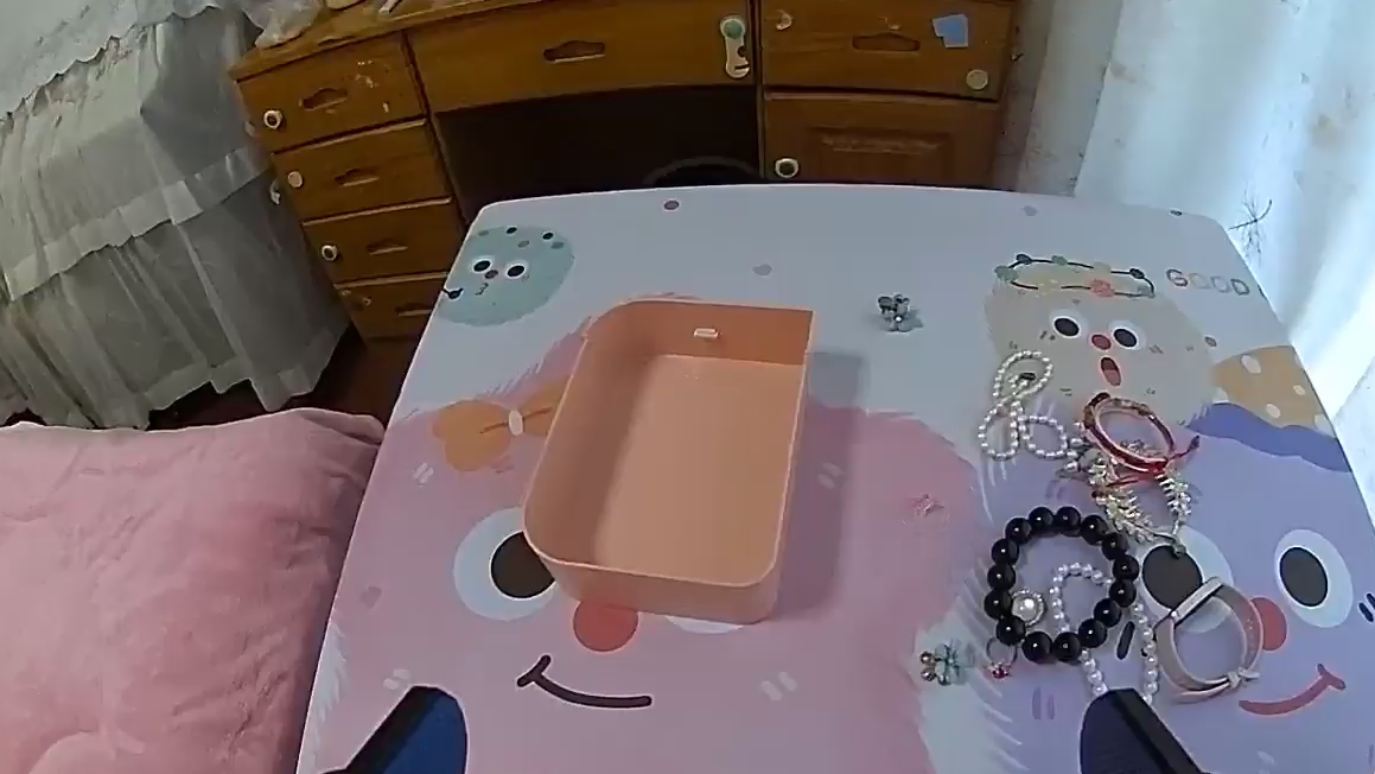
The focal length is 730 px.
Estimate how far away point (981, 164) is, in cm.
96.8
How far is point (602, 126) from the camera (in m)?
1.155
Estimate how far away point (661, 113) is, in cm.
106.3
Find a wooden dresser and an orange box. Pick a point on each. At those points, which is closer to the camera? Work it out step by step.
Wooden dresser: pixel (864, 45), depth ≈ 82.6 cm
Orange box: pixel (666, 469), depth ≈ 41.2 cm
Comparison: 41.2 < 82.6
Closer: orange box
